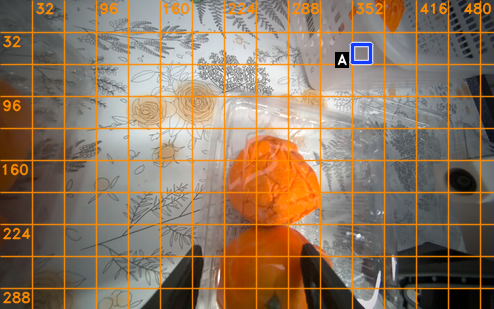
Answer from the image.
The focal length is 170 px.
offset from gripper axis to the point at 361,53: right: 0.09 m, up: 0.09 m
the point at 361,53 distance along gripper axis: 0.09 m
